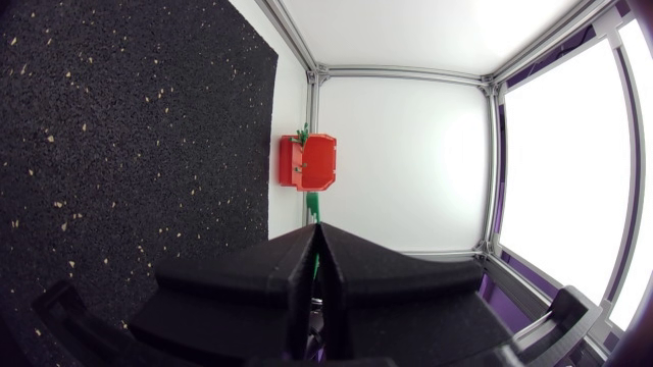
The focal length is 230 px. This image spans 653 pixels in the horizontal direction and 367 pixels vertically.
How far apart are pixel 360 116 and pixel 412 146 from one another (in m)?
0.23

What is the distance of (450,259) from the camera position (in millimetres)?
753

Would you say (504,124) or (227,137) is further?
(504,124)

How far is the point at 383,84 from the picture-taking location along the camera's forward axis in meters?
0.84

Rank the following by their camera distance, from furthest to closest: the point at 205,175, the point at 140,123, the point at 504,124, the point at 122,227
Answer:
1. the point at 504,124
2. the point at 205,175
3. the point at 140,123
4. the point at 122,227

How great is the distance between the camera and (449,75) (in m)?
0.76

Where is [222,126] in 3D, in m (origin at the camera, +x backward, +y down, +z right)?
(-0.333, -0.060, -0.144)

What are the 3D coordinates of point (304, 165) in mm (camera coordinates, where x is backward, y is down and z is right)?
(-782, -1, -41)

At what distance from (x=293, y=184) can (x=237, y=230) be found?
23.0 centimetres

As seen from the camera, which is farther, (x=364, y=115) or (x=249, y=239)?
(x=364, y=115)

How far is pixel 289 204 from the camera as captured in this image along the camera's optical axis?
2.322ft

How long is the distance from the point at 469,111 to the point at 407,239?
1.881 ft

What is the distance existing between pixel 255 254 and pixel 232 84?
1.147 feet

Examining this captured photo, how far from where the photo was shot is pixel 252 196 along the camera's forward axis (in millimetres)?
439

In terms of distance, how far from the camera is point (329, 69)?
85.4 centimetres

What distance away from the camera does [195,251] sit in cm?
26.7

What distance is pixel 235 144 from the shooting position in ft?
1.22

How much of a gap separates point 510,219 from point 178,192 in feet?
3.14

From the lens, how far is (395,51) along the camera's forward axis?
2.256ft

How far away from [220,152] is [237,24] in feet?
0.73

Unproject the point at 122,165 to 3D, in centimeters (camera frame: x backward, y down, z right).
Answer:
(-16.2, 0.0, -18.2)

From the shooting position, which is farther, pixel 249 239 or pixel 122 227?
pixel 249 239

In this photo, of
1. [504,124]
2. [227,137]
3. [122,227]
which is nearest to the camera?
[122,227]
